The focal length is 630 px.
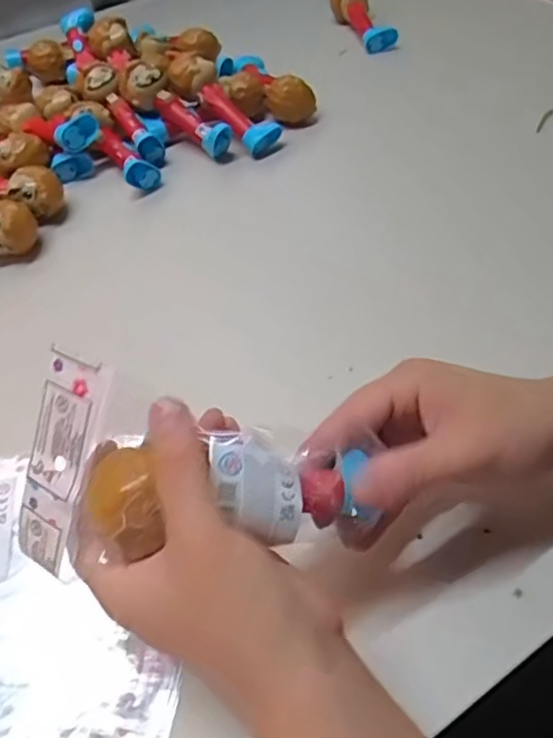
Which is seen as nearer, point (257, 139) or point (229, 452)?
point (229, 452)

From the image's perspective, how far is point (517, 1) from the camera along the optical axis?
32.60 inches

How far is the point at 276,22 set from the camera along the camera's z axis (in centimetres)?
90.0

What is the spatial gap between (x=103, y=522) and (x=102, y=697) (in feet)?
0.377

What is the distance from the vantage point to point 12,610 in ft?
1.097

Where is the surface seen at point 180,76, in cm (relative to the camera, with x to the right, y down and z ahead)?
(-9.1, -27.9, 58.5)

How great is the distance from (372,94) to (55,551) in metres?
0.569

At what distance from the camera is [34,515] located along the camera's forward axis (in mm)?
273

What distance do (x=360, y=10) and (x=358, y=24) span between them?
1.5 cm

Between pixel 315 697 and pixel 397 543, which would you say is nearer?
pixel 315 697

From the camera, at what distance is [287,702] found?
0.738 feet

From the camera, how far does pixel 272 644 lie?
0.231 metres

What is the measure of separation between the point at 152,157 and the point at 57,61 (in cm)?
21.5

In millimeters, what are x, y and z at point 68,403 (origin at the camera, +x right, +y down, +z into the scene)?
(-83, 14, 258)

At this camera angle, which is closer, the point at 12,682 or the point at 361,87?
the point at 12,682

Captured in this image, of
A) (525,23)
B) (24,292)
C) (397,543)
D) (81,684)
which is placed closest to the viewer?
(81,684)

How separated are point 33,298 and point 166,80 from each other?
240mm

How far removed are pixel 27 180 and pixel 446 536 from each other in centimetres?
43.2

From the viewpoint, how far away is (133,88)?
587 millimetres

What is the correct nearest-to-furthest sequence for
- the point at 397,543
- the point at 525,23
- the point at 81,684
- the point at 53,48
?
the point at 81,684 → the point at 397,543 → the point at 53,48 → the point at 525,23

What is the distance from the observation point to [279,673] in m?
0.228

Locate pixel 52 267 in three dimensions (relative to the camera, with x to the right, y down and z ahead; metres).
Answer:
(-0.198, -0.091, 0.558)

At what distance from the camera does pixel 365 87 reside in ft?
2.144
